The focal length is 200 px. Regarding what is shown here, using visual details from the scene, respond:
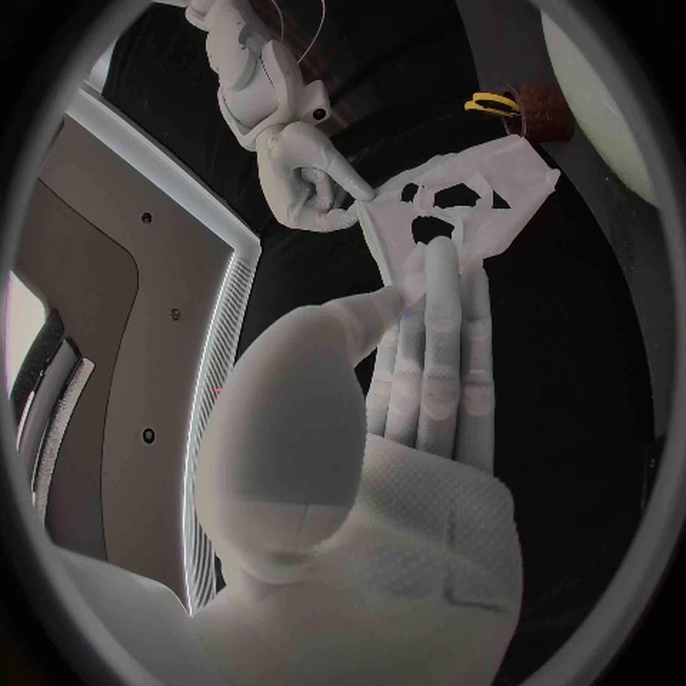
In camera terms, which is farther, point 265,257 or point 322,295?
point 265,257

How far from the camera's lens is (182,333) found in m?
0.97

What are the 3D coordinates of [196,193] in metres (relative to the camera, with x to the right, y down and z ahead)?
(-1.018, -0.836, 0.941)

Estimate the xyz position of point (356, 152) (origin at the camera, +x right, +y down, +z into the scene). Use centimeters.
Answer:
(6.8, -90.2, 91.5)

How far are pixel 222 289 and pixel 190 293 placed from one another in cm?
22.9

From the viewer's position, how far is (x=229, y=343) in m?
1.22

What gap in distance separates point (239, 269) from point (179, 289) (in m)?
0.46

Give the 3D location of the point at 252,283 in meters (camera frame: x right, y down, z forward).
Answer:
(-0.706, -0.378, 1.354)

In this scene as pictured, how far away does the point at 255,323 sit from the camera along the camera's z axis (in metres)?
1.18

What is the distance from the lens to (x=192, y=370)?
40.28 inches

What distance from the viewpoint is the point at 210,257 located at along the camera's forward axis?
3.611 feet

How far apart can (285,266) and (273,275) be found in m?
0.12

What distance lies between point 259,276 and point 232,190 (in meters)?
0.57

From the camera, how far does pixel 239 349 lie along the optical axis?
1.22m

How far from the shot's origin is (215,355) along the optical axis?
1.14 m

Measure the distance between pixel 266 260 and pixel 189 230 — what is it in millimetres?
584

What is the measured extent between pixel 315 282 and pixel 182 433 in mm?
1139

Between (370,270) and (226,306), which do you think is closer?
(370,270)

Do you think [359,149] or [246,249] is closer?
[359,149]

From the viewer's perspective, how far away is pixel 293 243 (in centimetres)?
112.5

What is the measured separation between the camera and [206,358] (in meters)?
1.10
